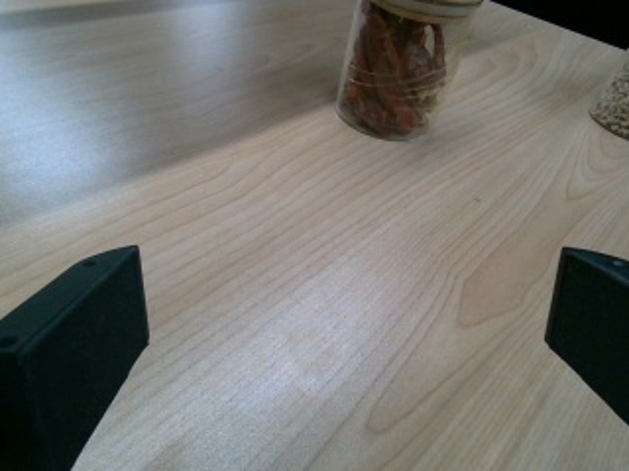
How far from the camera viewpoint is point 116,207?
192mm

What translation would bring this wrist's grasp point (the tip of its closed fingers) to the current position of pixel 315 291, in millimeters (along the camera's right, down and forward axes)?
(-7, 16, 63)

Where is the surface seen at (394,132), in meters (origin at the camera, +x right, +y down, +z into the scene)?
(0.050, -0.065, 0.270)

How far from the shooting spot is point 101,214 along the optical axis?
188mm

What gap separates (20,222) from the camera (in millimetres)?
177

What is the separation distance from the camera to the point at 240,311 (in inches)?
6.43

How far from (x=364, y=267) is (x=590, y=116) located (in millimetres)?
282

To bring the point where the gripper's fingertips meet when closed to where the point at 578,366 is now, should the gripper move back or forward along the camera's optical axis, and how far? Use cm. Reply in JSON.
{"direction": "back", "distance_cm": 2.5}

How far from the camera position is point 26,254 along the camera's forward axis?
0.544ft

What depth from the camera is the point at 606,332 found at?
8.1 cm

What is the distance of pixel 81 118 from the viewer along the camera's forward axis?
23.7 centimetres

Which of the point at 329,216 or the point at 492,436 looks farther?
the point at 329,216

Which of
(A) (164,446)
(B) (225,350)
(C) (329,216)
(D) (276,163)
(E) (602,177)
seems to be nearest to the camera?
(A) (164,446)

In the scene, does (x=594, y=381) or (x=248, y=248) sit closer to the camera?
(x=594, y=381)

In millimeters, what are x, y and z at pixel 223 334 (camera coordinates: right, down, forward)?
(-34, 36, 155)

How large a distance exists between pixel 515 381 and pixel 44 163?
9.09 inches

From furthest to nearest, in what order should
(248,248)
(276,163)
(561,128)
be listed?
(561,128) > (276,163) > (248,248)

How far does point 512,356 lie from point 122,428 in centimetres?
14.2

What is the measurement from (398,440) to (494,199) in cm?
15.6

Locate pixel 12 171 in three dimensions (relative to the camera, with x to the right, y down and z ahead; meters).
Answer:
(-0.143, -0.030, 0.198)

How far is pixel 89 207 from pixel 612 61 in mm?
531

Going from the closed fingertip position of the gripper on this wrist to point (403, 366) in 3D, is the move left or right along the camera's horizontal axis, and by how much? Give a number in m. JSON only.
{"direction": "right", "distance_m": 0.025}

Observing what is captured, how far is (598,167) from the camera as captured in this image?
0.291m

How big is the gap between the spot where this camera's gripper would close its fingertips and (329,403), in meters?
0.057

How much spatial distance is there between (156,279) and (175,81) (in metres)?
0.170

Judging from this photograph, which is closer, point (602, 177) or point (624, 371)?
point (624, 371)

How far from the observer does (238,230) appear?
0.636ft
